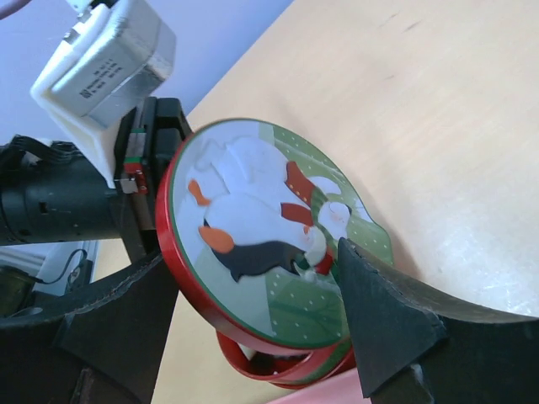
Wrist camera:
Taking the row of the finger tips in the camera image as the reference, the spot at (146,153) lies above it.
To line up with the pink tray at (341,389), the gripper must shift right.
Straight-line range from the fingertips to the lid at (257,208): 1.9 cm.
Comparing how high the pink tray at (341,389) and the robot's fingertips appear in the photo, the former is lower.
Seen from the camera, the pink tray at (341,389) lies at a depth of 18.5 cm.
